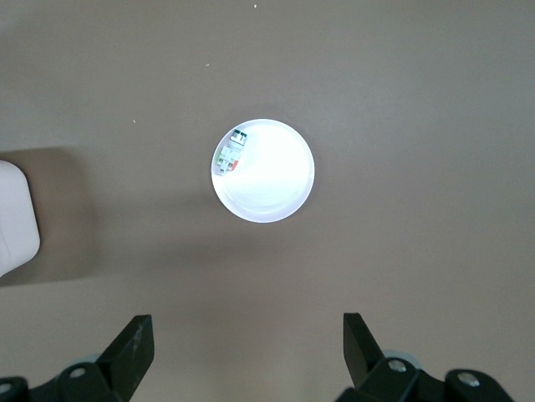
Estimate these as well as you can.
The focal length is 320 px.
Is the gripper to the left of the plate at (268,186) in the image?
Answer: yes
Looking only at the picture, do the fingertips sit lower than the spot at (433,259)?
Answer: Yes.
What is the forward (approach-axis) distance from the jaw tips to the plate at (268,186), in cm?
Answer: The plate at (268,186) is 43.8 cm ahead.
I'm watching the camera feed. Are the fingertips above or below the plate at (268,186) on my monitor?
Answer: The fingertips appear below the plate at (268,186) in the picture.
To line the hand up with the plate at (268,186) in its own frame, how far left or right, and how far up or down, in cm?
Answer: The gripper should go 1.4 cm right and 3.9 cm up.
